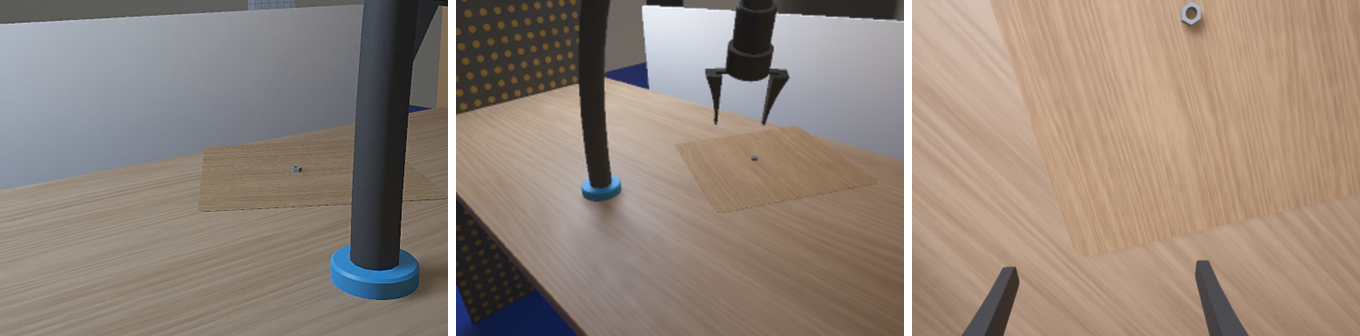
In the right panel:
Input: How far must the end effector travel sideways and vertically to aim directly at the nut? No need to be exact.
Output: 73 millimetres right / 115 millimetres up.
Input: How far away along the pointing direction is the nut from the gripper fingertips? No need to be exact.
Output: 189 millimetres.
